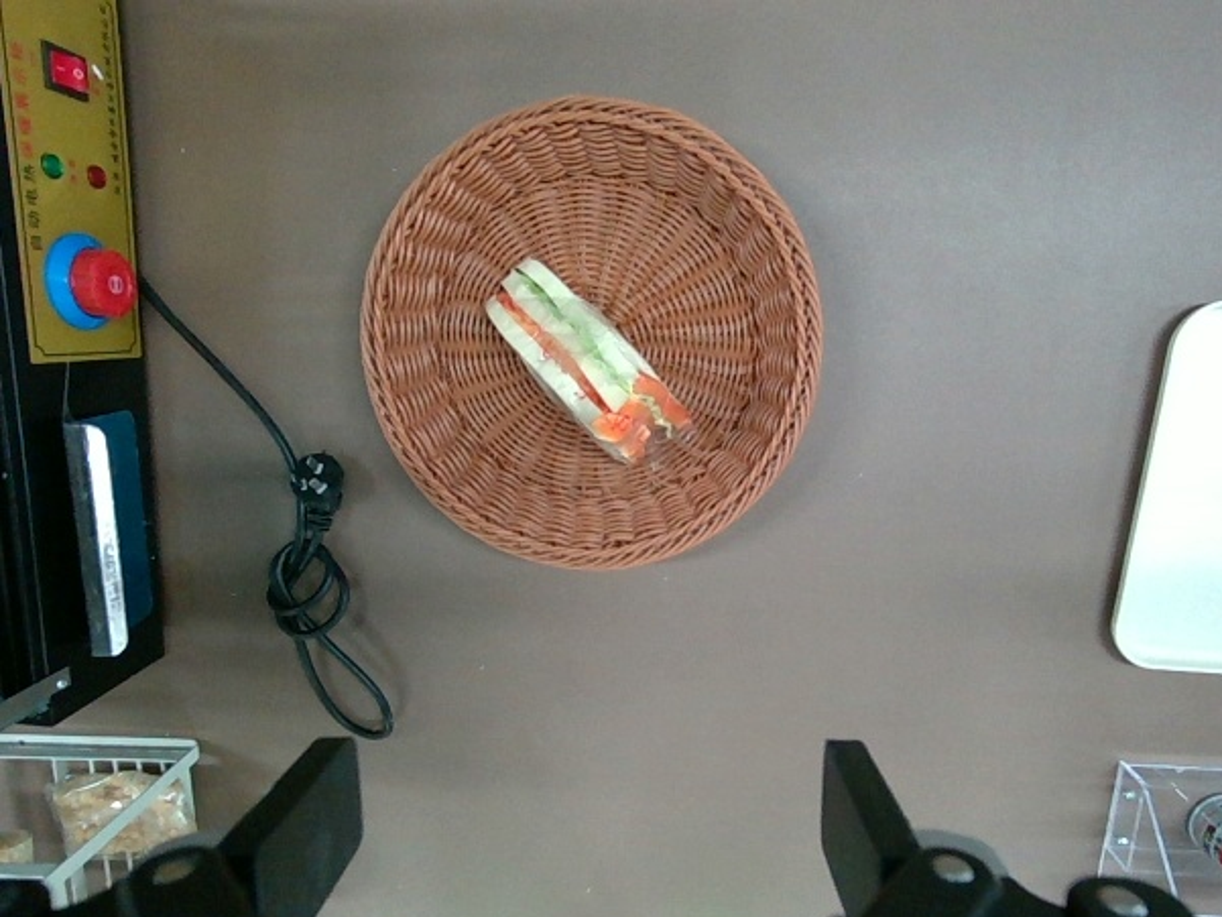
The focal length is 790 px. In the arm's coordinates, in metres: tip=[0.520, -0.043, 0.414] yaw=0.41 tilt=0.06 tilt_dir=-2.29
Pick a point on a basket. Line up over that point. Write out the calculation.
Basket: at (653, 218)
Spot straight below the gripper: (664, 465)
Error right in the image: about -0.005 m
Error up in the image: about 0.166 m
Image right, in the arm's axes = (cos(yaw), sin(yaw)) = (cos(0.41), sin(0.41)) = (0.917, 0.399)
Image up, in the arm's axes = (-sin(yaw), cos(yaw)) = (-0.399, 0.917)
Move = error right * image right + error up * image up = -0.005 * (0.917, 0.399) + 0.166 * (-0.399, 0.917) = (-0.071, 0.150) m
Goal = tip + move = (0.520, -0.043) + (-0.071, 0.150) = (0.449, 0.107) m
Length of the move = sqrt((-0.071)^2 + 0.150^2) = 0.166 m
Lined up already (within 0.02 m)? 0.166 >= 0.02, so no
